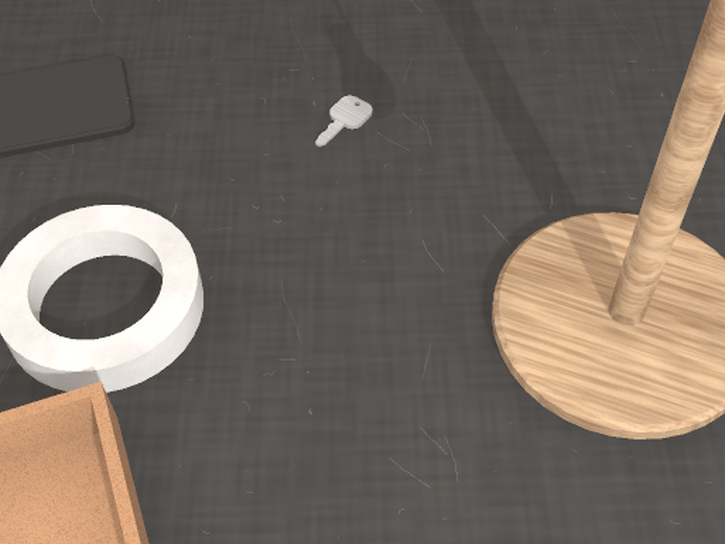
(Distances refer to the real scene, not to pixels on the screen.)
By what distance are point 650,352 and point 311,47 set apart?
1.071 feet

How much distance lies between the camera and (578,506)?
505mm

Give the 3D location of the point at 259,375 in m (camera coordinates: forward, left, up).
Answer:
(0.553, 0.057, -0.057)

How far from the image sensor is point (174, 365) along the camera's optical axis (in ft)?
1.827

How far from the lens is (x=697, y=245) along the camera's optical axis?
585 millimetres

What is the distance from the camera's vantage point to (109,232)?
1.920ft

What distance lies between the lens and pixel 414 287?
1.924 feet

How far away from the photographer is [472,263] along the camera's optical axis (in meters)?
0.596

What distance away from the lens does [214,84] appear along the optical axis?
2.264ft

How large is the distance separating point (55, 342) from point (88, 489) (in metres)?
0.083

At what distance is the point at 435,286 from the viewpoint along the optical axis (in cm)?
58.7

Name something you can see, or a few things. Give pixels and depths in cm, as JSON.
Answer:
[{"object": "key", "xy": [345, 116], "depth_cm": 66.5}]

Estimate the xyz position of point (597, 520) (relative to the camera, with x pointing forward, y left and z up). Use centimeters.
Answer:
(50.1, -11.7, -12.5)

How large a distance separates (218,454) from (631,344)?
0.230 meters
